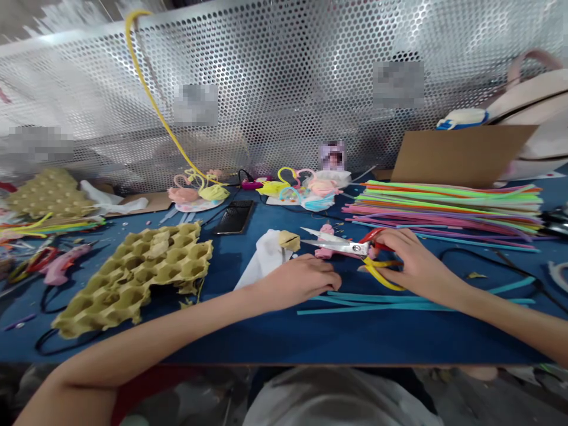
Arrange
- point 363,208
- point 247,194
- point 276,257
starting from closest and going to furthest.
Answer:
point 276,257
point 363,208
point 247,194

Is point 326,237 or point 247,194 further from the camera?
point 247,194

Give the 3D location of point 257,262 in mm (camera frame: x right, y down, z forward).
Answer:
(-51, 128, 367)

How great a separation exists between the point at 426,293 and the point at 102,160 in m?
0.898

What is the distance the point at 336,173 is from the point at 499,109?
0.360m

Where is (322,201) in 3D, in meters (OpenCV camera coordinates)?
(0.092, -0.037, 0.440)

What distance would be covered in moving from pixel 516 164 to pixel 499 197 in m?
0.122

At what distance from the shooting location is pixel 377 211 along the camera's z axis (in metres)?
0.420

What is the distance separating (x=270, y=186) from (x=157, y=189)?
1.679 feet

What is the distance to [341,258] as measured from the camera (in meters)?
0.346

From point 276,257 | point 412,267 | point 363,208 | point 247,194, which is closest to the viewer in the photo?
point 412,267

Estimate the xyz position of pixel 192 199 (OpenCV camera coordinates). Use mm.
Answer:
(-288, -57, 596)

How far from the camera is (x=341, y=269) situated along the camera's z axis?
1.088ft

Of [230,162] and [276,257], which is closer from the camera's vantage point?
[276,257]

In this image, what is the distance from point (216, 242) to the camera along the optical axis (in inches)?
17.59

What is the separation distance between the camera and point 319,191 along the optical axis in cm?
49.5

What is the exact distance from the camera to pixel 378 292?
0.295m

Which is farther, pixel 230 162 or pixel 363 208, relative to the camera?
pixel 230 162

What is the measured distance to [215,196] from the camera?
574mm

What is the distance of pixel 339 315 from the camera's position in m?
0.267

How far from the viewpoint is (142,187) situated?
725 mm

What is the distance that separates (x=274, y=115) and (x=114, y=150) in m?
0.507

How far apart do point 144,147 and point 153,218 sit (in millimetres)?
296
